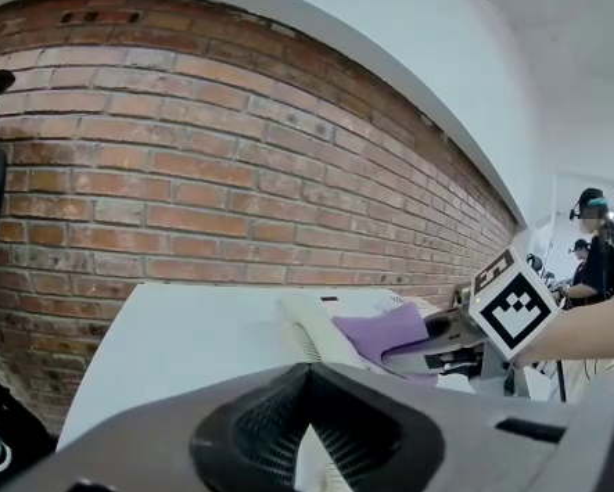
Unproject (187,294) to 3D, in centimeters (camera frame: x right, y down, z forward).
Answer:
(-26.4, 10.5, 41.9)

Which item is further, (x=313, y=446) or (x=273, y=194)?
(x=273, y=194)

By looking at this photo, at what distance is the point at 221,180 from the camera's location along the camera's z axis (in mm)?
455

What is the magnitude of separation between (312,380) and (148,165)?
50.5 cm

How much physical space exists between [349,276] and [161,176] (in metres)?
0.609

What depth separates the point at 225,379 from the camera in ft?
0.741

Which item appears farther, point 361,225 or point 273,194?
point 361,225

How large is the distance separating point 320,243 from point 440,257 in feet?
2.397

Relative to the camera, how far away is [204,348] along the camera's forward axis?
0.891ft

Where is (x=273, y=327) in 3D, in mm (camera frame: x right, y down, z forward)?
(-63, 155, 376)

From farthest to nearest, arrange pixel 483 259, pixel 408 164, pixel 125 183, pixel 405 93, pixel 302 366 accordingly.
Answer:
1. pixel 483 259
2. pixel 408 164
3. pixel 405 93
4. pixel 125 183
5. pixel 302 366

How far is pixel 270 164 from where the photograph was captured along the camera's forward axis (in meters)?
0.500

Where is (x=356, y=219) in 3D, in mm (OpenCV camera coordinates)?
(159, -85, 657)

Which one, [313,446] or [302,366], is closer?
[302,366]

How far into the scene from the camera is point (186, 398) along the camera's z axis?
0.058 meters

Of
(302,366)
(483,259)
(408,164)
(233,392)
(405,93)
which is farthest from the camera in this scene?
(483,259)

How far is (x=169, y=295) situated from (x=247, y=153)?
14.43 inches

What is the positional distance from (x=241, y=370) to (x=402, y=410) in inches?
10.23

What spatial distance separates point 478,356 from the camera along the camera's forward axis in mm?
164

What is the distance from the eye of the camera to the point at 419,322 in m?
0.223

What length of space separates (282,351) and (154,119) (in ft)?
1.745

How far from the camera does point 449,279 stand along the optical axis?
1.085 metres

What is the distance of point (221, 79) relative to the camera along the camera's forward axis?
400mm
